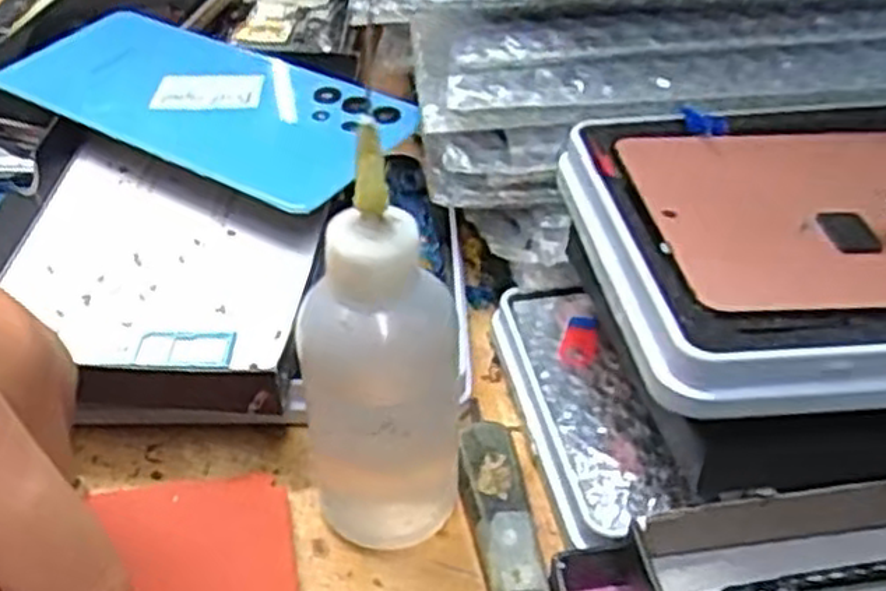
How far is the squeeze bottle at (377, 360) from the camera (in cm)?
20.4
